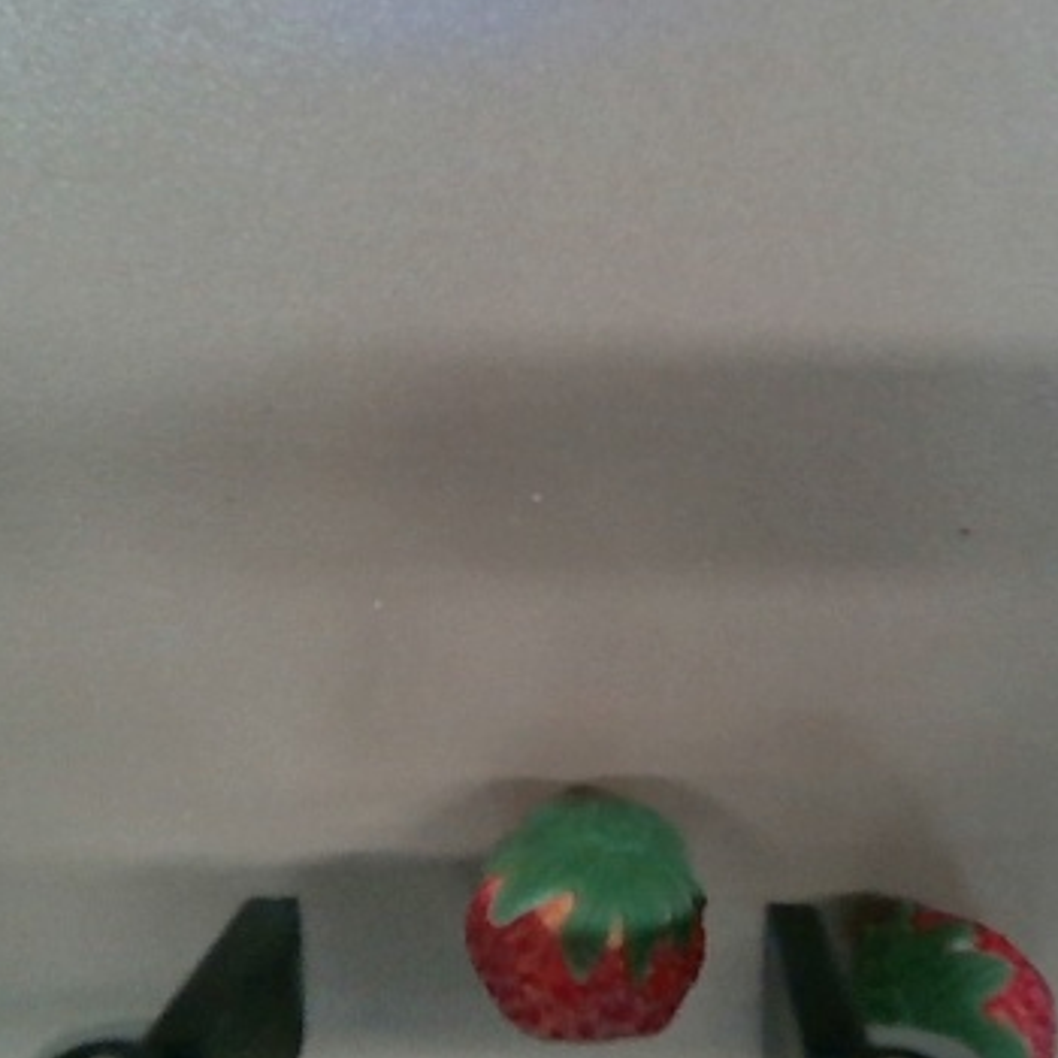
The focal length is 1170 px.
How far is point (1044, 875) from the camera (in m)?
0.18
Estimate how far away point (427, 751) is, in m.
0.16
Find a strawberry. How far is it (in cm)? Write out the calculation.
Pixel: (587, 911)
Opposite edges: (584, 790), (584, 1038)
Apparent span = 1038 - 790 = 248 px
Real span ≈ 3.1 cm
Distance from the camera = focal length * real span / apparent span = 1170 * 3.1 / 248 = 14.6 cm
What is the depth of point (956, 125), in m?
0.15
